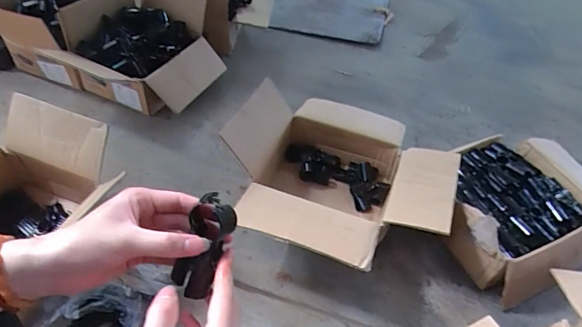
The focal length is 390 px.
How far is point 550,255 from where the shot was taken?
2.829 feet

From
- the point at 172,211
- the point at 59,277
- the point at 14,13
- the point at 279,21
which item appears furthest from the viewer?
the point at 279,21

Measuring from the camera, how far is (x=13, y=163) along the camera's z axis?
1.004 meters

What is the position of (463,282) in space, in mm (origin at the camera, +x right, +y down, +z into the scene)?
(407, 280, 921)

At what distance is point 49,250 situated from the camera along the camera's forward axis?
30.6cm

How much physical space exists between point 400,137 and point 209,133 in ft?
1.870

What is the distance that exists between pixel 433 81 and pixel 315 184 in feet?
2.551

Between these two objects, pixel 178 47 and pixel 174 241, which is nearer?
pixel 174 241

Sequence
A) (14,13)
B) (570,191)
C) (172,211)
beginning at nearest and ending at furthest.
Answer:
(172,211)
(570,191)
(14,13)

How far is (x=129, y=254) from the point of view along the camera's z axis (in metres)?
0.319

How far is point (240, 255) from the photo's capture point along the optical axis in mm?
912

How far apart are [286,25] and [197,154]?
1277 millimetres

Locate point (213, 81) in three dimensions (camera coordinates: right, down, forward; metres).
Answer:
(-0.282, -0.299, 1.417)

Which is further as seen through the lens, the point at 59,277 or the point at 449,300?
the point at 449,300

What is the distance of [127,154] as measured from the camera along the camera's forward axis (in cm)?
119.9

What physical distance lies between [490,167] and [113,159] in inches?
41.76

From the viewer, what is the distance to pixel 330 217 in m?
0.840

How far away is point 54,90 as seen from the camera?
4.838ft

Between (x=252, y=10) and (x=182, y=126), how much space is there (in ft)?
2.181

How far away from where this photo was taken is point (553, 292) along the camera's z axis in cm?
88.8

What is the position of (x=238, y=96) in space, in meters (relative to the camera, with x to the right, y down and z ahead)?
(-0.188, -0.237, 1.385)

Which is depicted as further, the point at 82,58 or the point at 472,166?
the point at 82,58

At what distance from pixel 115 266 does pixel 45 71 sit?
1.447 m
